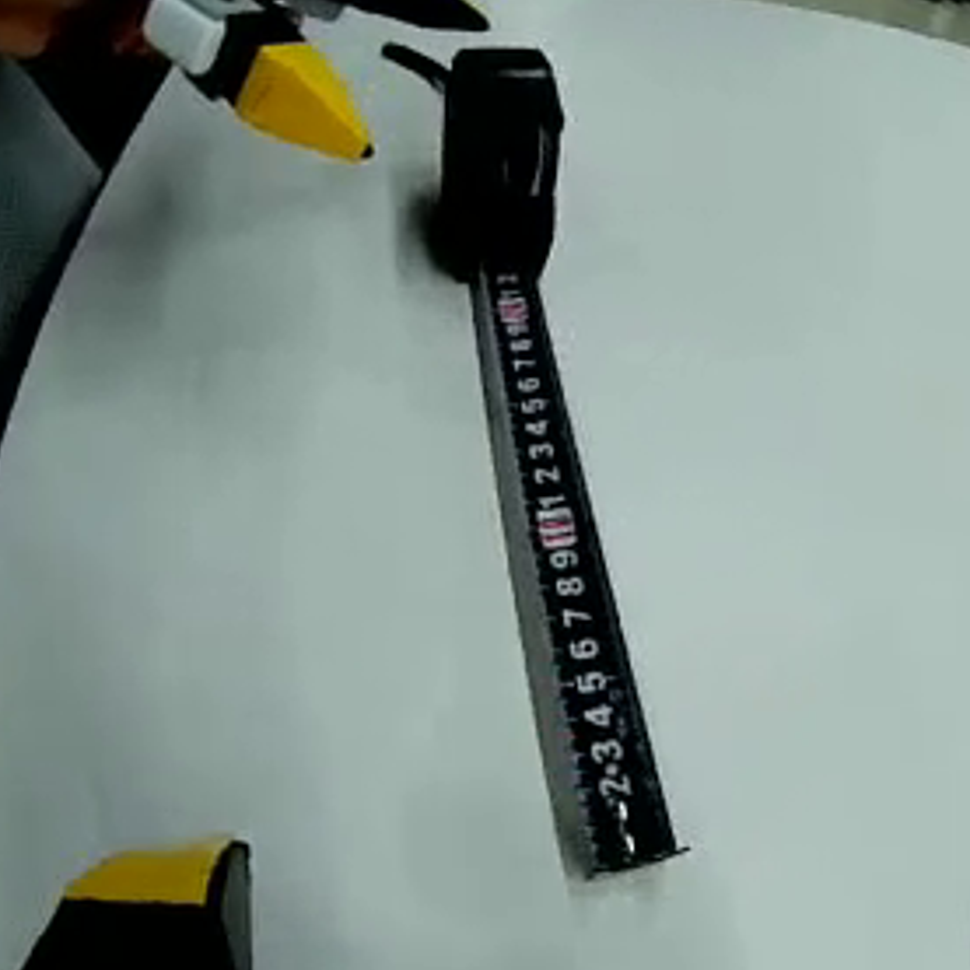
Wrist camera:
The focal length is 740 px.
From the image, the width of the tape measure near [600, 751] is estimated at 1.0 inches.
The tape measure near [600, 751] is at a depth of 7.5 inches.
